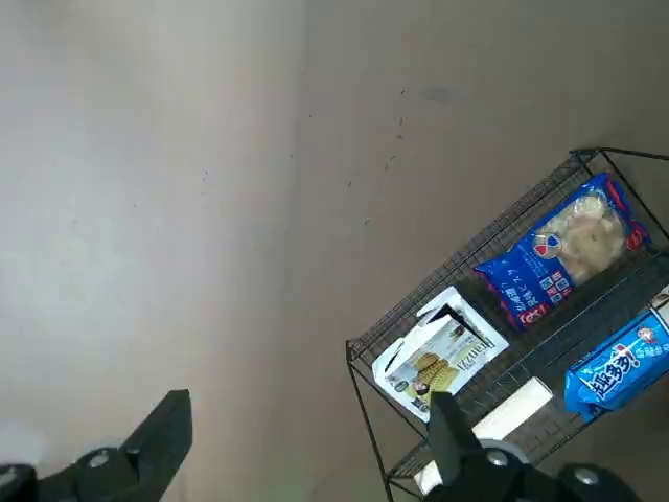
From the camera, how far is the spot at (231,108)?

Approx. 52.1 centimeters.

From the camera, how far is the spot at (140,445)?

Approx. 10.6 centimeters.

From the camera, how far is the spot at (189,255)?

Approx. 55.7 centimeters.

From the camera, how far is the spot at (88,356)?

Approx. 58.7 centimeters.

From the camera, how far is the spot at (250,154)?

Approx. 53.1 centimeters.

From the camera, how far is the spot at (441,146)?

Approx. 52.3 centimeters.

